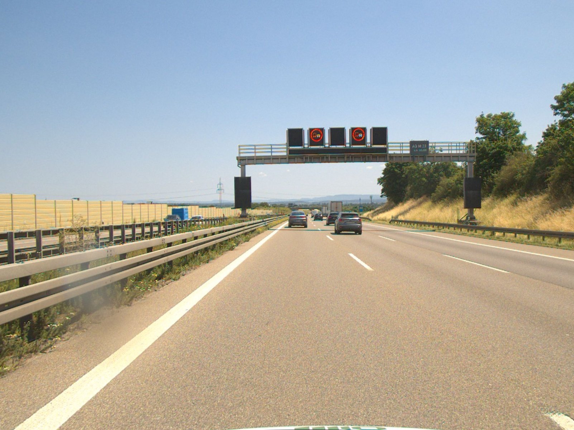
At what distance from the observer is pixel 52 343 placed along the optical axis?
21.3 feet

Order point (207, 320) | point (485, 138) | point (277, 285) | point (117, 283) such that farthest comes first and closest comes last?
1. point (485, 138)
2. point (277, 285)
3. point (117, 283)
4. point (207, 320)

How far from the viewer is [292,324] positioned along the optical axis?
26.0 ft

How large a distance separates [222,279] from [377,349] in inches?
282

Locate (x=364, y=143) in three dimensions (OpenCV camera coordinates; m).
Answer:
(7.02, -6.18, 52.35)

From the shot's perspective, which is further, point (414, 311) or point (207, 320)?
point (414, 311)

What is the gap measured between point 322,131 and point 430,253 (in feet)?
103

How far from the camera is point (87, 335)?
7.14 m

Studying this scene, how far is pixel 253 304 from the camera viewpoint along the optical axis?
9.58 metres

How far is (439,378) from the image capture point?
5.33 meters

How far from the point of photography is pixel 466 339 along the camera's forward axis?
6.99 metres

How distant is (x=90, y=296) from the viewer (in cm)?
914

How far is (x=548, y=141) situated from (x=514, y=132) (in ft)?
63.2

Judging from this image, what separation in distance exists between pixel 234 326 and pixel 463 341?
9.72 feet

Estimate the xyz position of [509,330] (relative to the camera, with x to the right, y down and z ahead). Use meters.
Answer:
(2.92, 1.45, 7.51)

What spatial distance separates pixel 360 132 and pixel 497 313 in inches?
1747

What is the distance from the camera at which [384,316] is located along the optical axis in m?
8.34

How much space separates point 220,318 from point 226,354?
221cm

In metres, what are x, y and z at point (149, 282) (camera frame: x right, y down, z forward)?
(-2.62, 1.23, 11.17)

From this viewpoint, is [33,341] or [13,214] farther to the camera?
[13,214]

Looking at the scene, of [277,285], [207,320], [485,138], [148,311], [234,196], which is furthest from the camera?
[485,138]

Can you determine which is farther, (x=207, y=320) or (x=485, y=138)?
(x=485, y=138)

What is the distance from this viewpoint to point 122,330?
24.4 feet
